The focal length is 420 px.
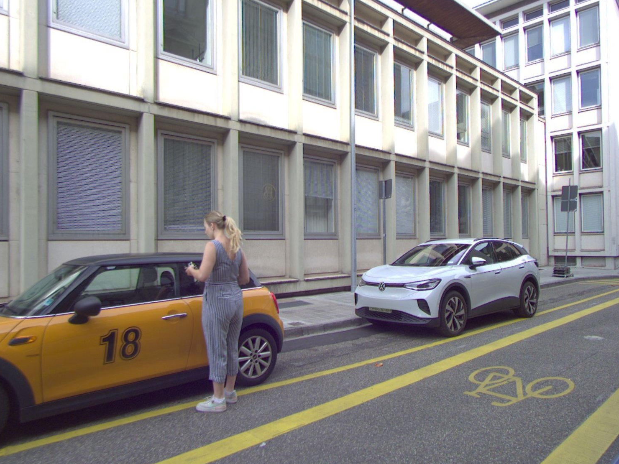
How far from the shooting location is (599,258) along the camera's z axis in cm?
2170

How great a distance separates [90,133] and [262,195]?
4328mm

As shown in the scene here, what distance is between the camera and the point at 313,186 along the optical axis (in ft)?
40.0

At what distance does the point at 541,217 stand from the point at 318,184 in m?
14.7

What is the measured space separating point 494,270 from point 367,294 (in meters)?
2.46

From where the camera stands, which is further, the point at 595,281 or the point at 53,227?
the point at 595,281

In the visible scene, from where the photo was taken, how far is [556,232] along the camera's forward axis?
75.2 feet

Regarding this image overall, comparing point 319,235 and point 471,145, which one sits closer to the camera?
point 319,235

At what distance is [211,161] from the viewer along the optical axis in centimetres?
958

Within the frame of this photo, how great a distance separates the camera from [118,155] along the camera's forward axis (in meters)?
8.23

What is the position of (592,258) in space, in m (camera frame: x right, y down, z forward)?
(14.96, 1.36, 21.92)

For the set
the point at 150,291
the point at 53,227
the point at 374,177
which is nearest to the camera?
the point at 150,291

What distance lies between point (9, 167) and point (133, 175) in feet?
6.67

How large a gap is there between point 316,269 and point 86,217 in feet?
19.1

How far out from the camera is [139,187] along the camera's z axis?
27.5 ft

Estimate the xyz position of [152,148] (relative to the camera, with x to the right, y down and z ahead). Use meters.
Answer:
(-3.13, -1.61, 8.30)

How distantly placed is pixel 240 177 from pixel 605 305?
29.5 feet

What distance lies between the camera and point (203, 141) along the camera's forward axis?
941 centimetres

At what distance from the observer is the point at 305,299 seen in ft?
33.3

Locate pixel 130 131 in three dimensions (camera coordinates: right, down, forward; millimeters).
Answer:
(-3594, -1957, 8370)

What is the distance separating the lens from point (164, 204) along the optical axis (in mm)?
9210

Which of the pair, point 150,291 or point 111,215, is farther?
point 111,215

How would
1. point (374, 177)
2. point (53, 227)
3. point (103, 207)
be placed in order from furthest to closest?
1. point (374, 177)
2. point (103, 207)
3. point (53, 227)
